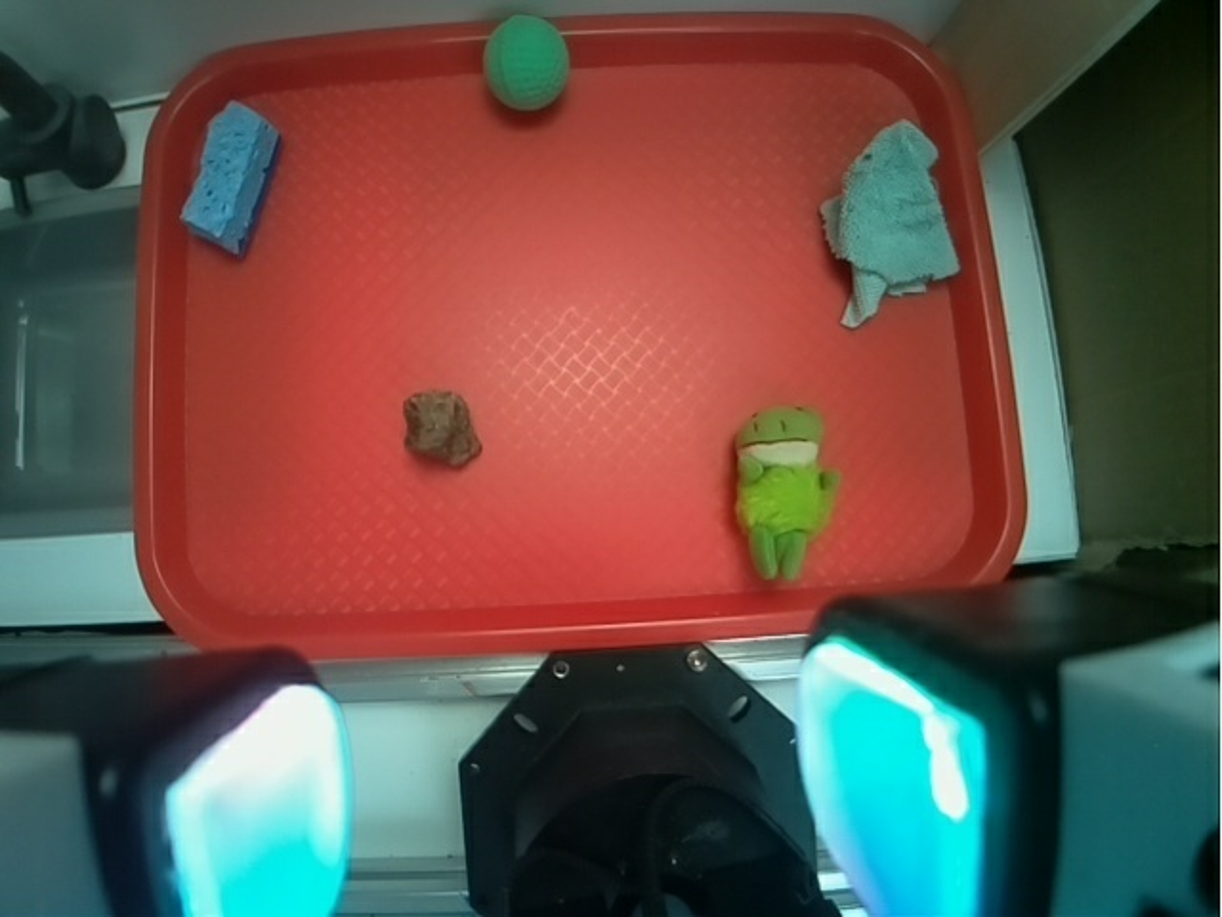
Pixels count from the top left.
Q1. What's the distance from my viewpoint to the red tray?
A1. About 28.6 cm from the camera.

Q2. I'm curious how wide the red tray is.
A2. Around 26.7 cm across.

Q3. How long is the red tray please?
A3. It comes to about 41.4 cm.

